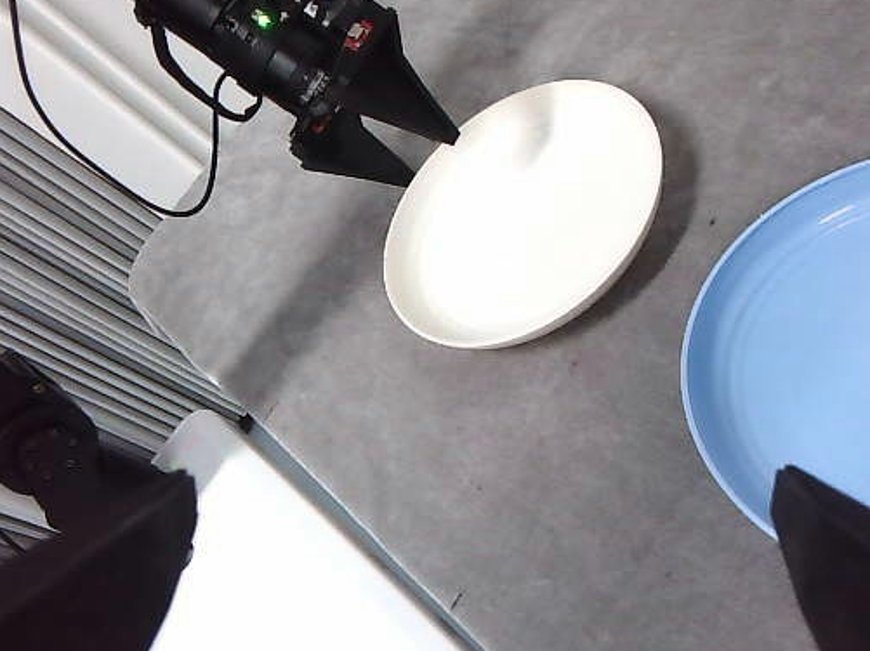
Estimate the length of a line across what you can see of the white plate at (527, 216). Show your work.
True size: about 19.4 cm
Opposite edges: (413, 329), (637, 104)
Size in pixels = sqrt((637 - 413)^2 + (329 - 104)^2) = 317 px
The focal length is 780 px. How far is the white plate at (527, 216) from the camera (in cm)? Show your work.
Distance = focal length * true size / size in pixels = 780 * 19.4 / 317 = 47.7 cm
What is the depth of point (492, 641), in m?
0.388
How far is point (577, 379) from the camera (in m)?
0.435
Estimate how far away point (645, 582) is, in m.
0.362
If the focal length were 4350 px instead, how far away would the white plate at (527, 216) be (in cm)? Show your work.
Distance = focal length * true size / size in pixels = 4350 * 19.4 / 317 = 266.2 cm
